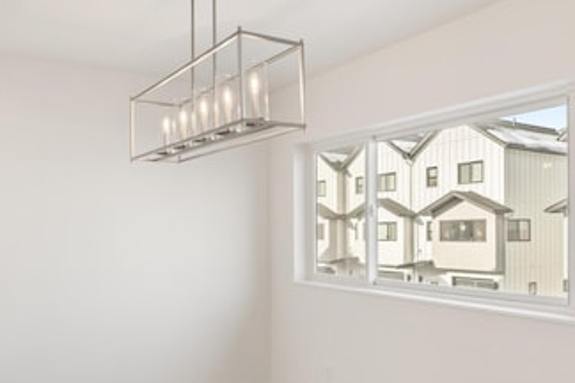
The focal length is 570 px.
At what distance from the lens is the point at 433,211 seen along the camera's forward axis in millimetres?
3533

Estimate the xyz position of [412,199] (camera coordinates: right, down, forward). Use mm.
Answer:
(815, 60, 3695)

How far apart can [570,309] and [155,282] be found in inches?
109

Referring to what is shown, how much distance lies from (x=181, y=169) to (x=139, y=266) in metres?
0.80

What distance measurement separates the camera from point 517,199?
300 cm

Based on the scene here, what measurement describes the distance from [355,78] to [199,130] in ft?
5.90

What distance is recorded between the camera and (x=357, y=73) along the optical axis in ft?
12.6

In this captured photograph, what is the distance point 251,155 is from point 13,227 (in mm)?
1861

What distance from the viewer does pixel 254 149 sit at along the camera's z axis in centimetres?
468

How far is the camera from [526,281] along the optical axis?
2.91m

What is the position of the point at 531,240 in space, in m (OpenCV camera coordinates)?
(1.26, 0.26, 2.91)

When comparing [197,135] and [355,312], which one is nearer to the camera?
[197,135]

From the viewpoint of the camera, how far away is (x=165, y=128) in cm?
262

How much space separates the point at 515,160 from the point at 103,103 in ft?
8.97

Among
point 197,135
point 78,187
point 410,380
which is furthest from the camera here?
point 78,187

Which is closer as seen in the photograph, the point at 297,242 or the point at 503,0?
the point at 503,0

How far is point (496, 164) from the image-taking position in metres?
3.14

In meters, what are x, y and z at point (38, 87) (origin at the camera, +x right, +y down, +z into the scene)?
(-1.65, -0.68, 3.80)

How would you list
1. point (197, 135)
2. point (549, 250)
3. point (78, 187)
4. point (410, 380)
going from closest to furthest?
point (197, 135)
point (549, 250)
point (410, 380)
point (78, 187)

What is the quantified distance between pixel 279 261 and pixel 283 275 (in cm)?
12

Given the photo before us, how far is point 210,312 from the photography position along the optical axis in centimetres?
437

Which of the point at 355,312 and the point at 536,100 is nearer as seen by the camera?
the point at 536,100

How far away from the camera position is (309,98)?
14.1 ft
